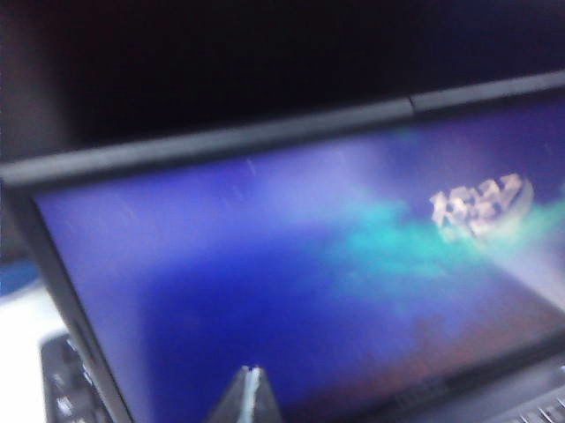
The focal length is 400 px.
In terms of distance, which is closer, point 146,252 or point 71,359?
point 146,252

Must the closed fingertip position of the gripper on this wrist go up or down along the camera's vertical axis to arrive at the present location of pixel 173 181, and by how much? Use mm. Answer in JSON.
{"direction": "up", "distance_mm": 48}

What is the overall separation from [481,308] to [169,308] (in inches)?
7.28

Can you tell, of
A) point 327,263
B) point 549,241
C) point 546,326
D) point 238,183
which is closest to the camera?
point 238,183

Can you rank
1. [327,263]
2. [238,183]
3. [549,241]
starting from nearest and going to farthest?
[238,183] → [327,263] → [549,241]

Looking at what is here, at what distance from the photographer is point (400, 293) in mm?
204

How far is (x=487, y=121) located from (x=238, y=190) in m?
0.105

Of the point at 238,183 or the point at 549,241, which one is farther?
the point at 549,241

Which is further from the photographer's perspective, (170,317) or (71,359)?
(71,359)

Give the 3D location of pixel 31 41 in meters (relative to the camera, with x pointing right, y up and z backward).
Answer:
(-0.124, 0.082, -0.193)

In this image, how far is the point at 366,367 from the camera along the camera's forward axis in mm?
232

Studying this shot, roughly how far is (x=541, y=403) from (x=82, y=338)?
314 millimetres

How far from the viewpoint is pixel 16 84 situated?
0.198 m

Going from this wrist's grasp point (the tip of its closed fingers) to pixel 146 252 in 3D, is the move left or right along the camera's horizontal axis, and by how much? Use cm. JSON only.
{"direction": "left", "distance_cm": 4.0}

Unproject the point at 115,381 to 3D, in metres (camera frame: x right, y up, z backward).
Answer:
(-0.072, -0.069, -0.165)

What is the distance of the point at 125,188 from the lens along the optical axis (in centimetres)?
12.4

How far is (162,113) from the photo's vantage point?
0.227 m

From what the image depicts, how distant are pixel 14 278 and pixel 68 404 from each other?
182mm

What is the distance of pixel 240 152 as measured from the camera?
5.19 inches

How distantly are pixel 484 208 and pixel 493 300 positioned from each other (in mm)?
81

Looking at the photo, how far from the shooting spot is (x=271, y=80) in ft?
0.780

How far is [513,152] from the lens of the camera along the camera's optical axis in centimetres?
17.9

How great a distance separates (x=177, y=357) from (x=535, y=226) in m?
0.192

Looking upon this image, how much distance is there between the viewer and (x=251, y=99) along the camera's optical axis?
23.9cm

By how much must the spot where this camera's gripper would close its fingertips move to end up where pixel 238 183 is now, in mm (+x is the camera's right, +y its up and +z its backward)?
(-8, 48, -43)

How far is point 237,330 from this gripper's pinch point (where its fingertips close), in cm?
8.4

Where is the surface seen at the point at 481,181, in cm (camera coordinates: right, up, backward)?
(8.6, 1.4, -18.1)
